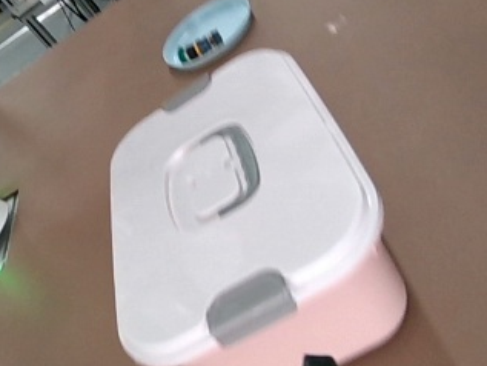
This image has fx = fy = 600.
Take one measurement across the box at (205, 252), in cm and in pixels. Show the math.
Actual span ≈ 23.3 cm
Edges: (115, 298), (365, 172)
Apparent span = √((365 − 115)² + (298 − 172)²) = 280 px
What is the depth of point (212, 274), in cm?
46.8
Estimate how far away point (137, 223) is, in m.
0.568
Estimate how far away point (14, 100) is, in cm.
149.2
